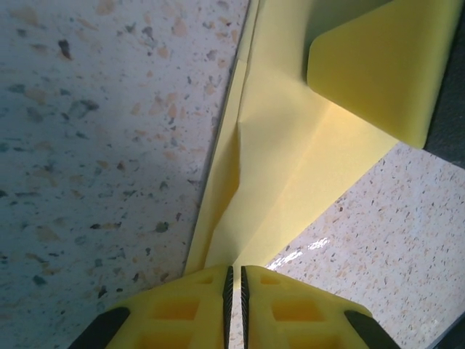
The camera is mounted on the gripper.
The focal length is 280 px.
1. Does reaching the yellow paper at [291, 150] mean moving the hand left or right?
Right.
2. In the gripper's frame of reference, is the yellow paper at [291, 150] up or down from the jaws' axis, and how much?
Up: 3.6 cm.
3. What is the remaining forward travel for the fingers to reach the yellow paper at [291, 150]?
~2.2 cm.
